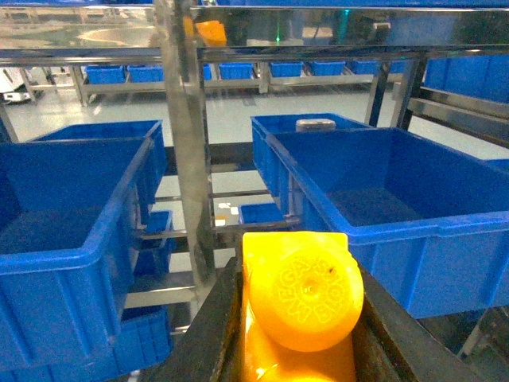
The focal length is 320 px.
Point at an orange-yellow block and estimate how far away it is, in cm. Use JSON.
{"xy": [303, 296], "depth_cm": 6.9}
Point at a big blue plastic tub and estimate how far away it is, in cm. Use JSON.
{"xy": [419, 207], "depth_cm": 75.7}
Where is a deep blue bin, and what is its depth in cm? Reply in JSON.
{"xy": [269, 161], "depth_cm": 90.6}
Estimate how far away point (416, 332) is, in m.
0.07
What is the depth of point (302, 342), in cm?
6.9
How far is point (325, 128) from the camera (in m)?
1.10
